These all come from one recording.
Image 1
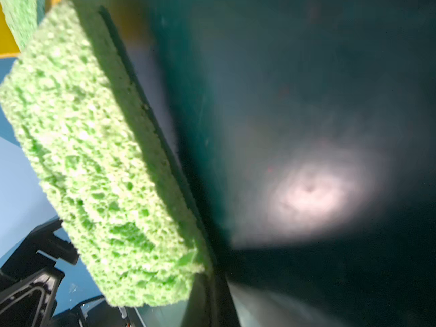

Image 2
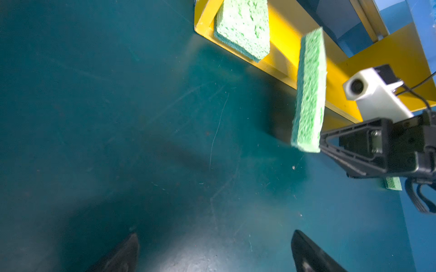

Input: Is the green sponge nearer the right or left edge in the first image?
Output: left
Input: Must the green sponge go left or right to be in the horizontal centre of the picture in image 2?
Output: left
